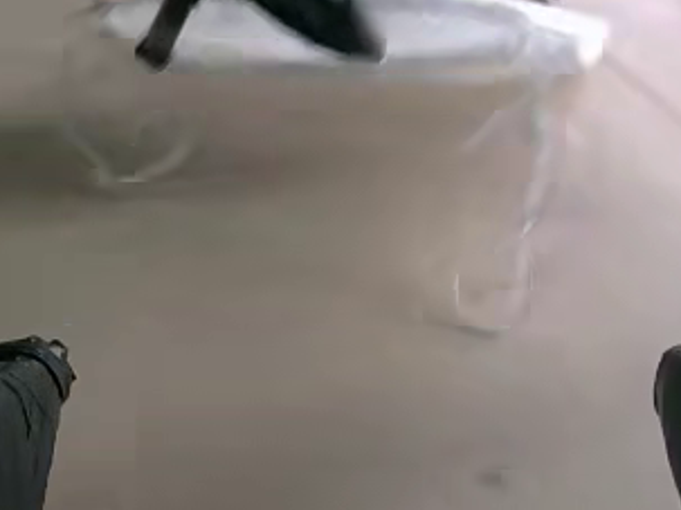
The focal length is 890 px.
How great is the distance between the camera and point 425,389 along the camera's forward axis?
0.281 m

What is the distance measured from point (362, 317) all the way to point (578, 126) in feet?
0.614

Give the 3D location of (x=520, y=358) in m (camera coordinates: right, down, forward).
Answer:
(0.059, 0.034, 0.298)

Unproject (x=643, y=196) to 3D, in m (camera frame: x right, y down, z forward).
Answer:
(0.130, -0.025, 0.392)

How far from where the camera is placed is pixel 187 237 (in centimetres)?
32.3

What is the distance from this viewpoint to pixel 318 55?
1.463 ft

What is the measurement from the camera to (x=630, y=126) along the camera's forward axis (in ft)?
1.453

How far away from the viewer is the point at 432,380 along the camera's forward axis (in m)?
0.285

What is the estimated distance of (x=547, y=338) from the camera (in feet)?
1.013

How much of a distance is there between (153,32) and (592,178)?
198mm

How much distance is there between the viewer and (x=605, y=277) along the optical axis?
1.118 ft

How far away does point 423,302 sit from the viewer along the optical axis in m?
0.315

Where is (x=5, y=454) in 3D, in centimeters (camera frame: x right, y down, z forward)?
(-3.1, 1.9, 8.1)

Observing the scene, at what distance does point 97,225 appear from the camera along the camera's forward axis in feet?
1.056

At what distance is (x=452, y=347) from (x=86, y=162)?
0.534 ft

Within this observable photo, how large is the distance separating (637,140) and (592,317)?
144 millimetres

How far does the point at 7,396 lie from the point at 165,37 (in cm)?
29.3
